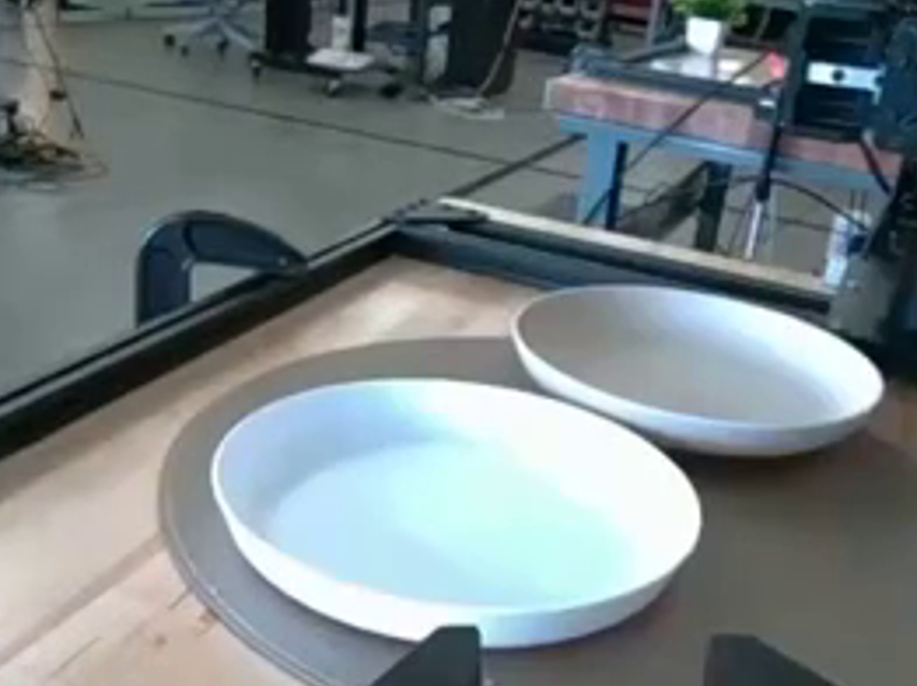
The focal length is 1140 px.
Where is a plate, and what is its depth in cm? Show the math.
Location: (439, 502)
Edges: (216, 491), (697, 533)
Size in pixels = sqrt((697 - 216)^2 + (533 - 491)^2) = 483 px
Real size ≈ 19.4 cm
Distance = focal length * real size / size in pixels = 1140 * 19.4 / 483 = 45.8 cm
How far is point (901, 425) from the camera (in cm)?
66.3
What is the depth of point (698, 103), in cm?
181.6
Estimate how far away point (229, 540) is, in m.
0.46
